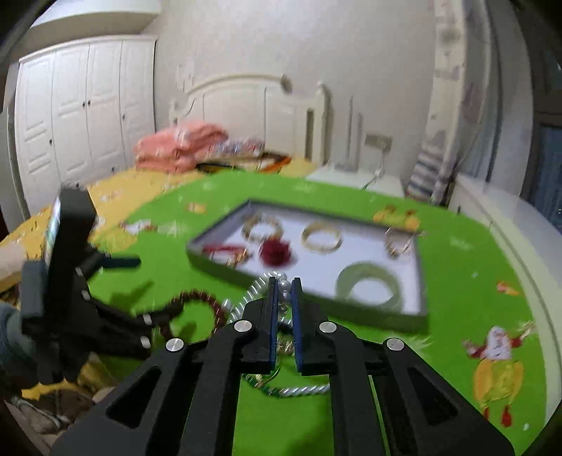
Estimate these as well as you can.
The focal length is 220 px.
- Work out whether the spot at pixel (263, 417) or the spot at pixel (144, 182) is the more distant one.
- the spot at pixel (144, 182)
- Tell me if the spot at pixel (197, 140) is nearer to the camera than 90 centimeters.
- no
- Find which of the spot at pixel (266, 162) and the spot at pixel (150, 292) lies farther from the camera.
- the spot at pixel (266, 162)
- Which is closer to the camera if you compare the spot at pixel (259, 269) and the spot at pixel (262, 322)?
- the spot at pixel (262, 322)
